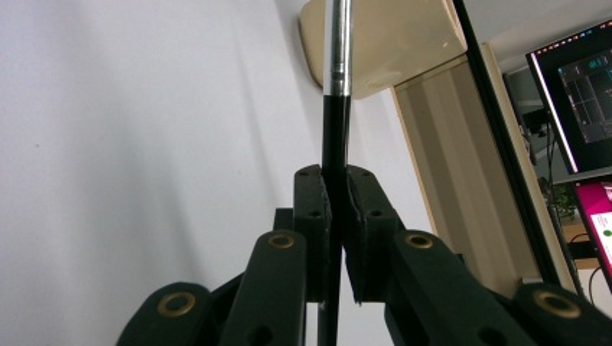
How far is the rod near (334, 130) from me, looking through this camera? About 3.8 inches from the camera.
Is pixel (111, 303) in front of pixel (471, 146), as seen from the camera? Yes
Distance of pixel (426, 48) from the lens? That's 8.7 inches.
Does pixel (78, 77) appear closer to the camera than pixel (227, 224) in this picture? Yes
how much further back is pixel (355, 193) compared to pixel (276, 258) Around 1.0 inches deeper.
